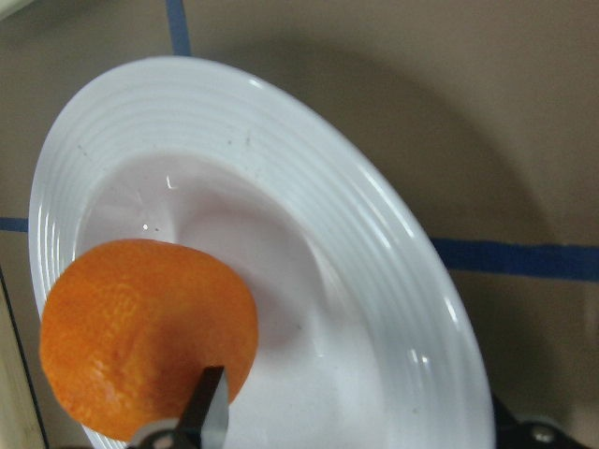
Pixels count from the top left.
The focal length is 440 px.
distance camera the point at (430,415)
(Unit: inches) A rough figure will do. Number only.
5
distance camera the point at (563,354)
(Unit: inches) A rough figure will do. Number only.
5
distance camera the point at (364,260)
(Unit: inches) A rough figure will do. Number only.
5
